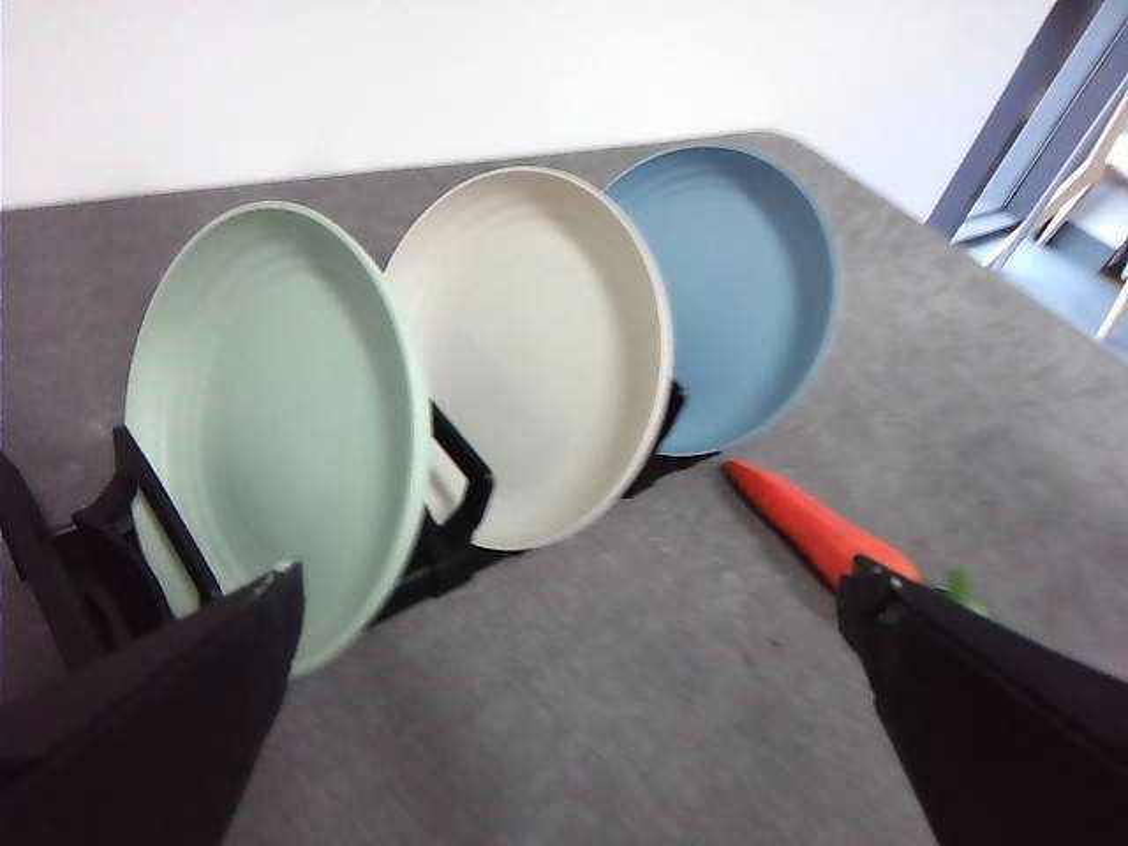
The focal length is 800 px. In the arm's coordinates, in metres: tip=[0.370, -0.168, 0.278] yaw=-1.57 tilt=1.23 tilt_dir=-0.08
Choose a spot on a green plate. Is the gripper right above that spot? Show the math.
Green plate: at (274, 415)
Spot straight below the gripper: below the image
Gap right in the image ≈ -0.110 m
Gap up in the image ≈ 0.208 m
Image right, in the arm's axes = (cos(yaw), sin(yaw)) = (cos(-1.57), sin(-1.57)) = (0.001, -1.000)
Image up, in the arm's axes = (-sin(yaw), cos(yaw)) = (1.000, 0.001)
Move = gap right × image right + gap up × image up = -0.110 × (0.001, -1.000) + 0.208 × (1.000, 0.001) = (0.208, 0.110) m
New position = tip + move = (0.370, -0.168) + (0.208, 0.110) = (0.578, -0.058) m
Distance to move = √(0.208² + 0.110²) = 0.235 m
Lined up (within 0.02 m)? 0.235 ≥ 0.02, so no
